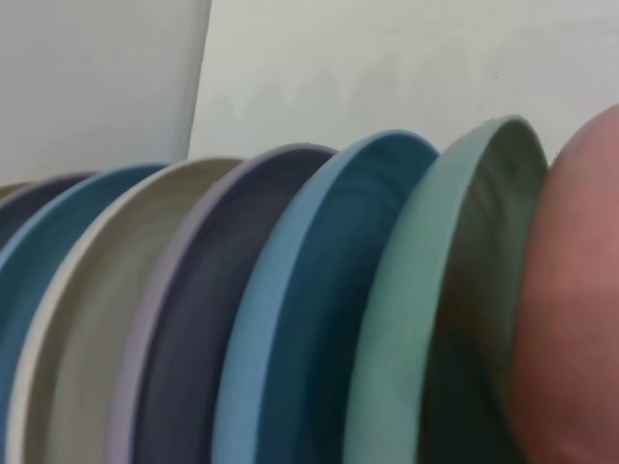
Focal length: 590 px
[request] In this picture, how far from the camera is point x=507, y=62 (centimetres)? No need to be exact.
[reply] 33 cm.
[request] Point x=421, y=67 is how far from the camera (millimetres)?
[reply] 355 mm.
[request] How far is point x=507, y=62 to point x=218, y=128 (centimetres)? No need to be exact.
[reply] 19 cm.
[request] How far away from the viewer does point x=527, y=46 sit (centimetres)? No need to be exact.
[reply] 33 cm.
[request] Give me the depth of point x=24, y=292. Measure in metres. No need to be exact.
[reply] 0.21 m.
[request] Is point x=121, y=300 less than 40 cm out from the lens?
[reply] Yes.
